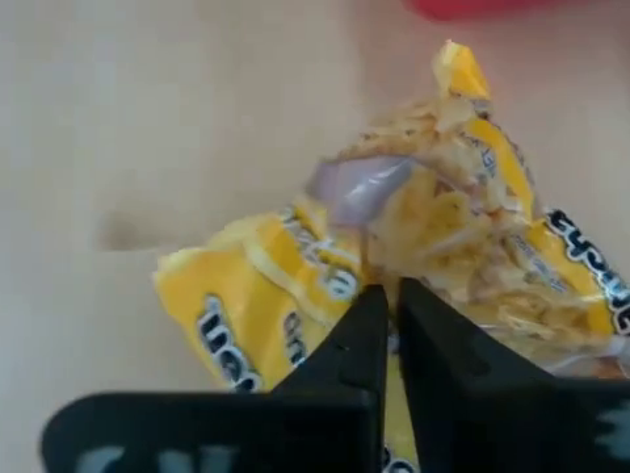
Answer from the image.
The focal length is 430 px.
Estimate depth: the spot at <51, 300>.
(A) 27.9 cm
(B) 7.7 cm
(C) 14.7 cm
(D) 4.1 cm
(C) 14.7 cm
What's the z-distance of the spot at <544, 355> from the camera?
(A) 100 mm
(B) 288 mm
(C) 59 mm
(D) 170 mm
(A) 100 mm
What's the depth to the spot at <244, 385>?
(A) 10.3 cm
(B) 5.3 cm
(A) 10.3 cm
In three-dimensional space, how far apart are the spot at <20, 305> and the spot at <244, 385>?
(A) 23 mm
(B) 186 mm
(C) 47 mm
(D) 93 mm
(D) 93 mm
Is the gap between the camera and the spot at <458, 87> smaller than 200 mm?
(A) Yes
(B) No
(A) Yes
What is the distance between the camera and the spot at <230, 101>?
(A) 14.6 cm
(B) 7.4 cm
(A) 14.6 cm
